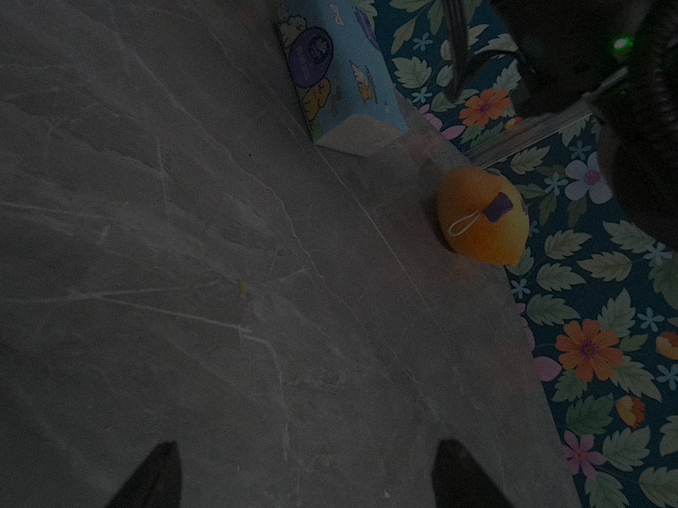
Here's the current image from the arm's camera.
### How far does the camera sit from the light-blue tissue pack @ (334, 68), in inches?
Approximately 14.0 inches.

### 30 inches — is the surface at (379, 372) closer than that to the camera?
Yes.

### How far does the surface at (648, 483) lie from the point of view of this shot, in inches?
Approximately 24.9 inches.

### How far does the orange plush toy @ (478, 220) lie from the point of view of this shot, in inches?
Approximately 19.1 inches.

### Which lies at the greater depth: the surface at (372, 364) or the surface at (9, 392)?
The surface at (372, 364).

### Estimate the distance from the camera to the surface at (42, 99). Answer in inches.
Approximately 7.5 inches.

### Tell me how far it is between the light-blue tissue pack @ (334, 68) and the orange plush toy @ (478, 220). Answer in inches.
Approximately 9.2 inches.

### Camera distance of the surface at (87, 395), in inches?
Approximately 6.7 inches.

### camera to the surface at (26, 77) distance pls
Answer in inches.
Approximately 7.4 inches.

